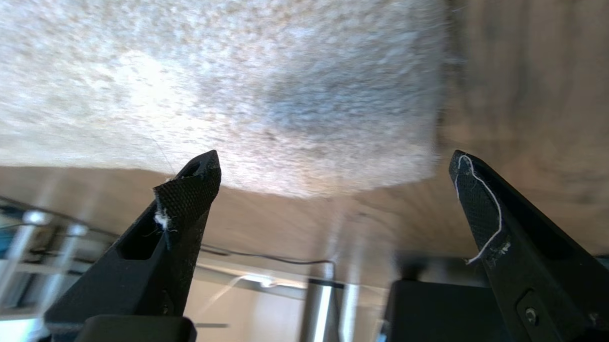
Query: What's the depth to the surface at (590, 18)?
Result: 90 mm
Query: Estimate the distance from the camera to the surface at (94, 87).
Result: 184 mm
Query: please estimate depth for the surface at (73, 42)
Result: 151 mm
